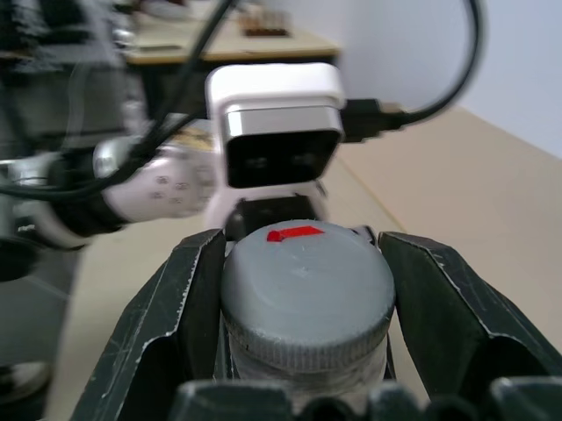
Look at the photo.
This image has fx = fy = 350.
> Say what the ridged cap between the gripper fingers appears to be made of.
Plastic, by the look of it
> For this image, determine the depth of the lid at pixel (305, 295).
That's 8.6 centimetres.
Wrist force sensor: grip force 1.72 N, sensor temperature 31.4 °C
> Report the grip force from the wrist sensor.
1.72 N
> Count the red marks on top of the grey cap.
There is one red mark on the cap.
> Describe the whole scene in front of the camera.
A black gripper has its fingers on either side of a container with a round grey cap that has a small red mark on top. Behind it, a white robot arm with a camera-like device and black cables sits over a pale tabletop. The background is blurry, with another table and a light wall.
